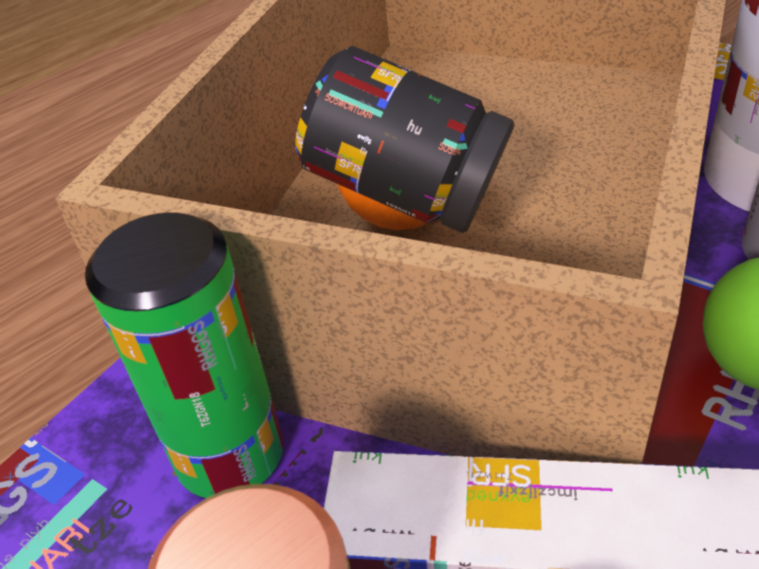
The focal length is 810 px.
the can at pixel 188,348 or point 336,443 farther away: point 336,443
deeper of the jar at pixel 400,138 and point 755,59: point 755,59
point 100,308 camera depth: 11.6 inches
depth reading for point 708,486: 12.5 inches
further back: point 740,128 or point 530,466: point 740,128
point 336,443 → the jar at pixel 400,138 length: 5.9 inches
